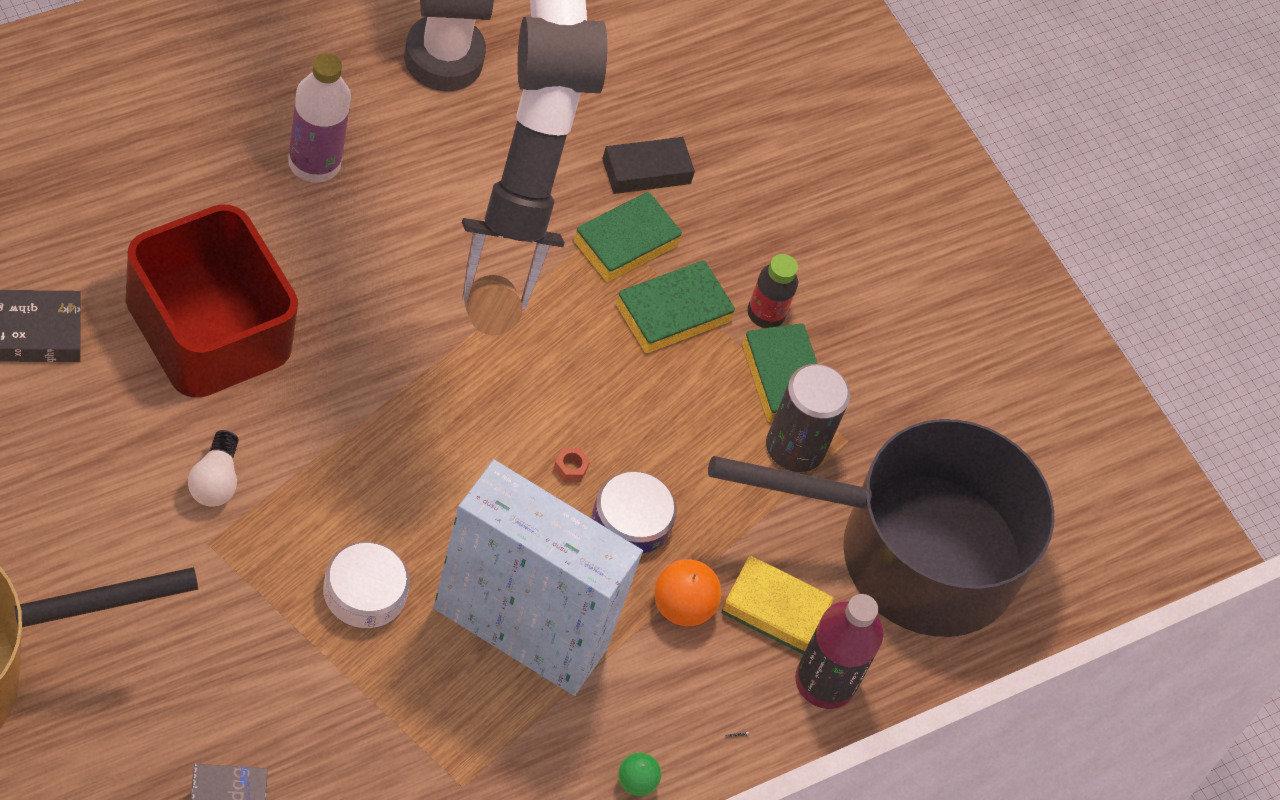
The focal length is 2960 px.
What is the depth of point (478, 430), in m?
3.122
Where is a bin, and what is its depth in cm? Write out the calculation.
Location: (210, 300)
Edges: (167, 224), (255, 376)
Apparent size = √((255 − 167)² + (376 − 224)²) = 176 px
Real size ≈ 18.3 cm
Distance from the camera = focal length × real size / apparent size = 2960 × 18.3 / 176 = 307.8 cm
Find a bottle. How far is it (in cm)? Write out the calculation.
Location: (320, 121)
Edges: (294, 114), (347, 121)
Apparent size = √((347 − 294)² + (121 − 114)²) = 53 px
Real size ≈ 5.6 cm
Distance from the camera = focal length × real size / apparent size = 2960 × 5.6 / 53 = 312.8 cm
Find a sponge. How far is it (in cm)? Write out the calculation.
Location: (627, 236)
Edges: (587, 257), (668, 216)
Apparent size = √((668 − 587)² + (257 − 216)²) = 91 px
Real size ≈ 10.6 cm
Distance from the camera = focal length × real size / apparent size = 2960 × 10.6 / 91 = 344.8 cm
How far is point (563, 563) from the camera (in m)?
2.810
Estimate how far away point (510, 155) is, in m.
2.799
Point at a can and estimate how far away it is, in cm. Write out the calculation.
Location: (636, 509)
Edges: (604, 484), (670, 529)
Apparent size = √((670 − 604)² + (529 − 484)²) = 80 px
Real size ≈ 8.4 cm
Distance from the camera = focal length × real size / apparent size = 2960 × 8.4 / 80 = 310.8 cm
